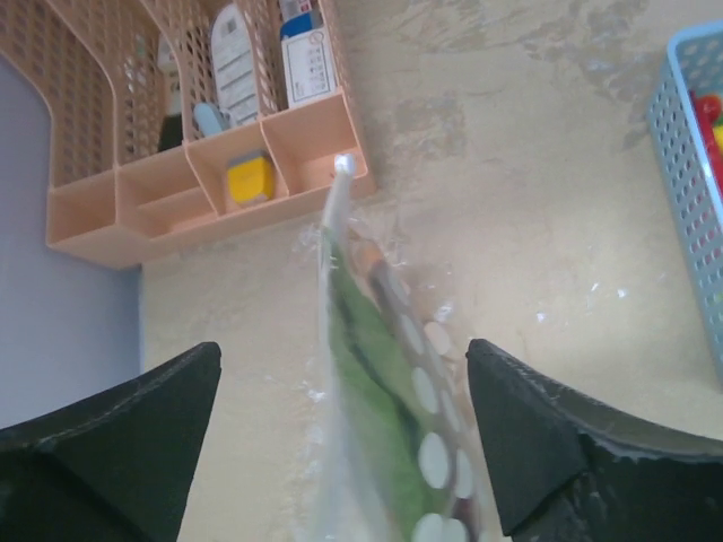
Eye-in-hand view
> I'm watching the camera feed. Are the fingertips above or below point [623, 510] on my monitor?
Above
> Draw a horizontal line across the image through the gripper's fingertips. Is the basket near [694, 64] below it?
Nope
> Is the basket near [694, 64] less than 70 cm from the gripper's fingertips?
Yep
